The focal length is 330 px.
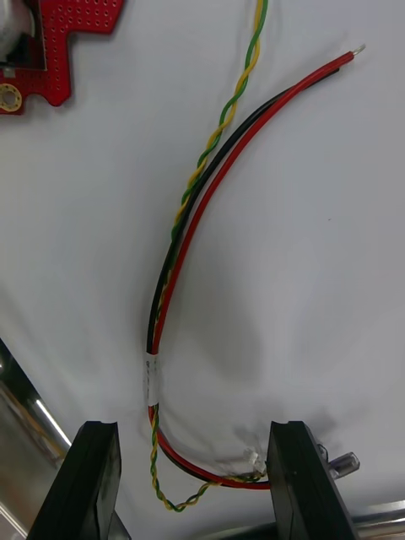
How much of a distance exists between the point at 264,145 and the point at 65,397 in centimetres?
11.1

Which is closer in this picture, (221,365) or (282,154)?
(282,154)

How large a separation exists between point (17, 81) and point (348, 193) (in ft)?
0.293

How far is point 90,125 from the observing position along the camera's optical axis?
3.42 inches

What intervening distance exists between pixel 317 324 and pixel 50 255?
87 millimetres

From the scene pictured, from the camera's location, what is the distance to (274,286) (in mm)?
103

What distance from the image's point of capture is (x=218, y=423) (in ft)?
0.413

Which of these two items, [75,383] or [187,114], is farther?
[75,383]

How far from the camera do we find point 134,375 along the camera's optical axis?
0.119 m

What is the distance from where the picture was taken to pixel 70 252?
10.1 centimetres

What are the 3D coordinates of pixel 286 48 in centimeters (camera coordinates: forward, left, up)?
(7.9, -2.2, 5.3)

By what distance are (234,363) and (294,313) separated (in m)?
0.027

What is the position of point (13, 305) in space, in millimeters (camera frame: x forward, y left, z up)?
(109, 60, -12)

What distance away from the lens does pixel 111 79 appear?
83 mm

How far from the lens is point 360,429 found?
125 millimetres

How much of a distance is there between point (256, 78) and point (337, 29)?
0.021 meters

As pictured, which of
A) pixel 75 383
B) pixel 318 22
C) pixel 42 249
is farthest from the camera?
pixel 75 383

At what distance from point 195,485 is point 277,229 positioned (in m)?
0.115

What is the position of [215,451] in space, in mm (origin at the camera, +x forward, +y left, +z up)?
(132, -8, -73)

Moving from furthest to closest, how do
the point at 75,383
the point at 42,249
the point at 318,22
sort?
1. the point at 75,383
2. the point at 42,249
3. the point at 318,22

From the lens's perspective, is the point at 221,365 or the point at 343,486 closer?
the point at 221,365

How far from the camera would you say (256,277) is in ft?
0.335

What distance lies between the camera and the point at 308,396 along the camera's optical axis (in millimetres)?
120
